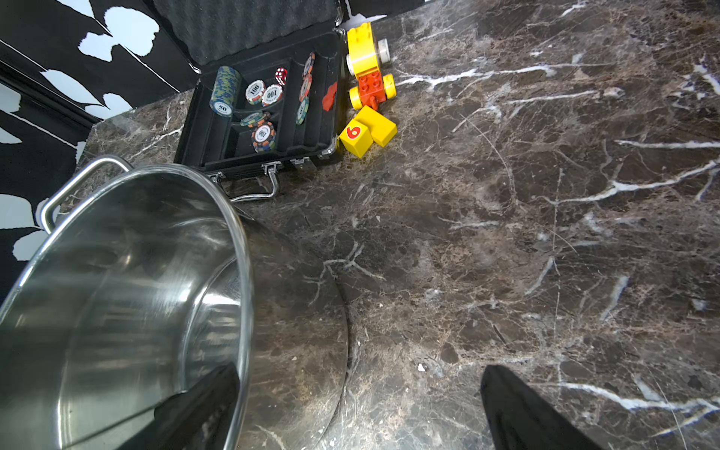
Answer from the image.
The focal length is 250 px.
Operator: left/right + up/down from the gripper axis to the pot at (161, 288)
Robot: left: 230mm; down: 100mm
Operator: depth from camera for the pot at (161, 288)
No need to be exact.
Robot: about 295mm
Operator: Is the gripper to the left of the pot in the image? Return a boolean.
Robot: false
